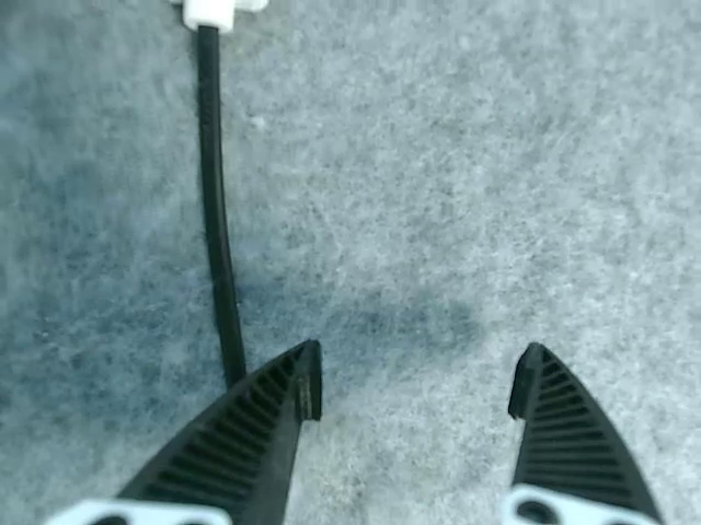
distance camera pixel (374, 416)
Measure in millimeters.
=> 133
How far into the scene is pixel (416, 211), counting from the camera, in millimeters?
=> 134
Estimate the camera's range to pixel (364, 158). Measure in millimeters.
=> 132
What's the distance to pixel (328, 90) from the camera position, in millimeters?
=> 131
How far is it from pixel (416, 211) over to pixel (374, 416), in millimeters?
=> 57
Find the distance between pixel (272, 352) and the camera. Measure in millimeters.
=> 131
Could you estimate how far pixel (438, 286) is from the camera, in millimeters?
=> 134
